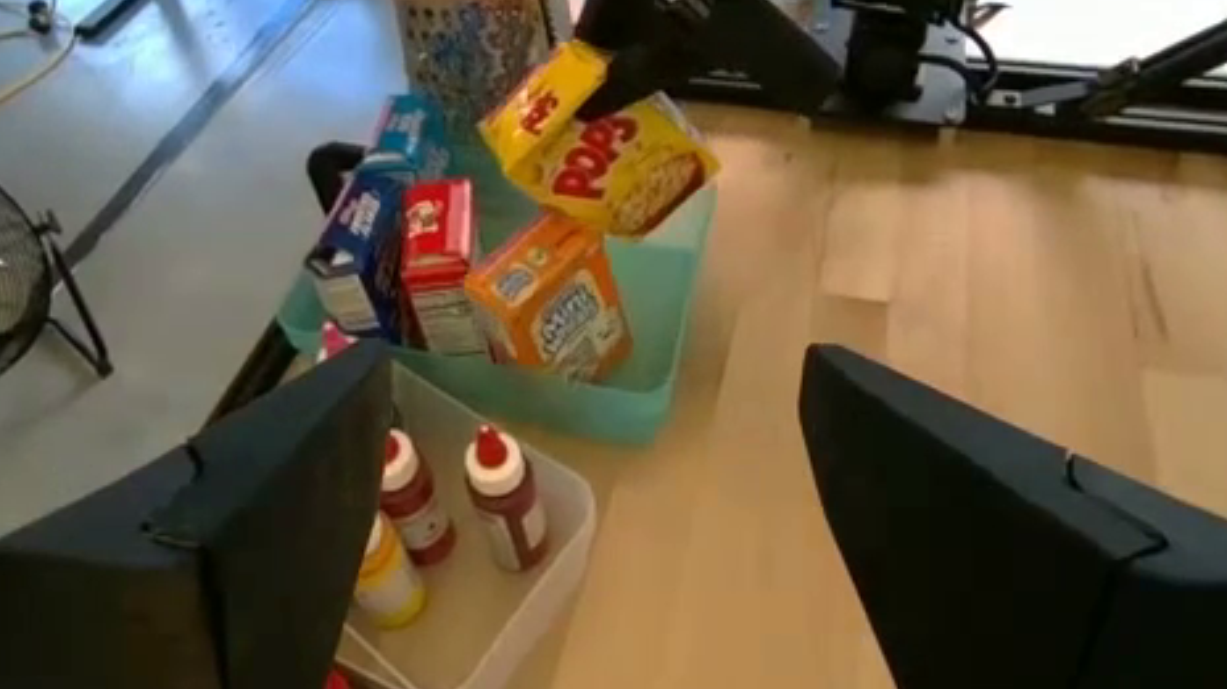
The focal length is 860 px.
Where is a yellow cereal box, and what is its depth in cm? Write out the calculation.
Location: (621, 167)
Edge pixels: (540, 202), (655, 93)
Apparent span = √((655 - 540)² + (202 - 93)²) = 158 px
Physical span ≈ 8.3 cm
Distance from the camera = focal length × physical span / apparent span = 860 × 8.3 / 158 = 45.2 cm
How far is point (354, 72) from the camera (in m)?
2.435
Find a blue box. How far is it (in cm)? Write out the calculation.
Location: (352, 260)
Edge pixels: (307, 257), (397, 257)
Apparent span = 397 - 307 = 90 px
Physical span ≈ 5.1 cm
Distance from the camera = focal length × physical span / apparent span = 860 × 5.1 / 90 = 48.7 cm
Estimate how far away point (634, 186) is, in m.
0.475
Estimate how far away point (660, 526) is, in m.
0.482
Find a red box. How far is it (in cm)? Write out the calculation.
Location: (439, 223)
Edge pixels: (434, 183), (446, 352)
Apparent span = √((446 - 434)² + (352 - 183)²) = 169 px
Physical span ≈ 10.2 cm
Distance from the camera = focal length × physical span / apparent span = 860 × 10.2 / 169 = 51.9 cm
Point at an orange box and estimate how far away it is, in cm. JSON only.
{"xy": [544, 289], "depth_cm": 46.5}
